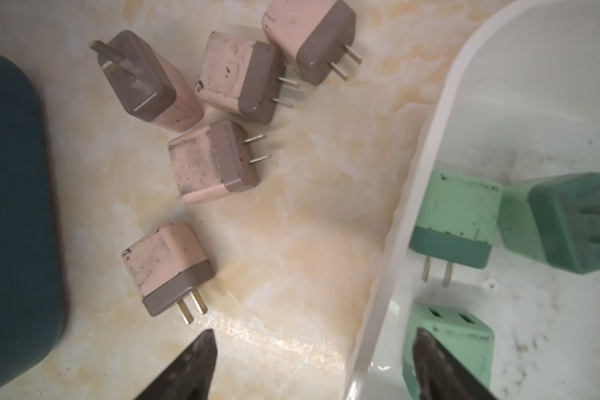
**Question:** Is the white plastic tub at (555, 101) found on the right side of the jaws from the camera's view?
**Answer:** yes

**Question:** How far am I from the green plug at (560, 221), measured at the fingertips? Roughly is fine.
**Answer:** 12cm

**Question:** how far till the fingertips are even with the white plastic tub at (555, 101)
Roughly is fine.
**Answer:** 11cm

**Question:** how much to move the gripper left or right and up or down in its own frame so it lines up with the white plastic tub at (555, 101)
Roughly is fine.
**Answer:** right 15cm / up 8cm

